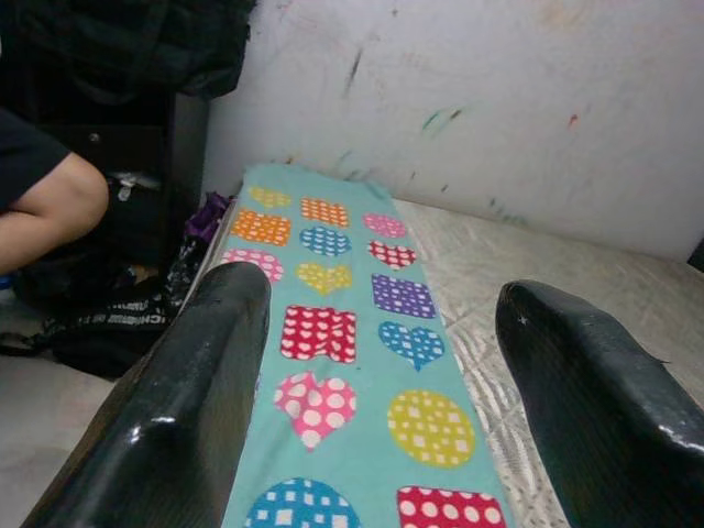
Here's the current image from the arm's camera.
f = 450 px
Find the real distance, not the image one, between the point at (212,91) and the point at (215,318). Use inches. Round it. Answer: 40in
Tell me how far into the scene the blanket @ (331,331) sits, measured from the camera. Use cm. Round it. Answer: 76cm
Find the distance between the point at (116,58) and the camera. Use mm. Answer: 884mm
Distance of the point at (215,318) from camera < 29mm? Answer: nope
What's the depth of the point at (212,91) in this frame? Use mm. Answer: 979mm
